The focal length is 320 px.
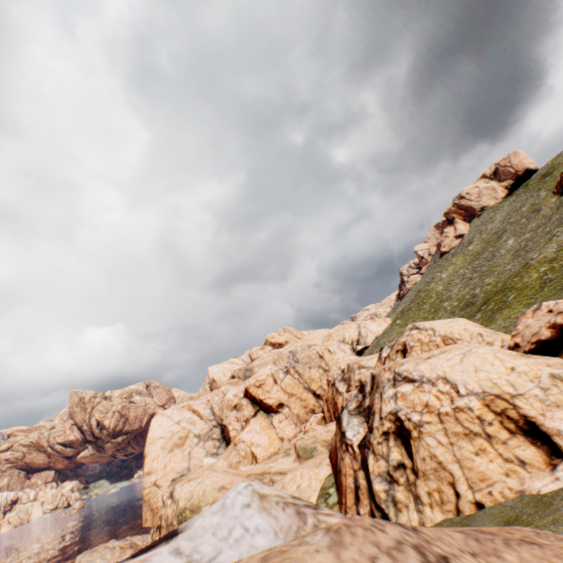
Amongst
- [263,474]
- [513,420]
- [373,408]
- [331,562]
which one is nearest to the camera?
[331,562]

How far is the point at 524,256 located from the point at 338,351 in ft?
138

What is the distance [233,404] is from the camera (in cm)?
6722

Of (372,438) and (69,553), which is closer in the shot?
(372,438)

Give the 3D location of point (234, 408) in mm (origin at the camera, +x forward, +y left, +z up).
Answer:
(66771, 10147, -27514)

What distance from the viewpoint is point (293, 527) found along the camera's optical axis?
21.6 feet

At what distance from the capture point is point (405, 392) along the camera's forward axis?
52.9ft

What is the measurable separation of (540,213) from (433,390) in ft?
243

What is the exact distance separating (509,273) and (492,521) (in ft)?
178

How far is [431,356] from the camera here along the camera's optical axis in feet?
57.1

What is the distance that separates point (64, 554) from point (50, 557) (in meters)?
3.94

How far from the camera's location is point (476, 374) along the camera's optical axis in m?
14.6

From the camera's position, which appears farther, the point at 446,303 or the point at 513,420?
the point at 446,303

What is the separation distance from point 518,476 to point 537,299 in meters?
31.5

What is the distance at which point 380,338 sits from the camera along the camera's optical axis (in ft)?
251

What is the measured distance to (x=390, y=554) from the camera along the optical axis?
364 cm

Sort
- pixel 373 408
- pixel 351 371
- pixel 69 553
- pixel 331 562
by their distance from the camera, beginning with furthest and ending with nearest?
1. pixel 69 553
2. pixel 351 371
3. pixel 373 408
4. pixel 331 562

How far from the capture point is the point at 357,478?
654 inches

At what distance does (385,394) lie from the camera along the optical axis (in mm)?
17067

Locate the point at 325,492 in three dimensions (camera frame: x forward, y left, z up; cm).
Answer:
(1960, -269, -1330)

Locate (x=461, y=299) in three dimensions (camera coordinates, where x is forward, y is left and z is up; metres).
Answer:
(65.12, -35.96, -3.93)

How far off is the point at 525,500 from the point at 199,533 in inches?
433

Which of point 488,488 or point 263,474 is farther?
point 263,474
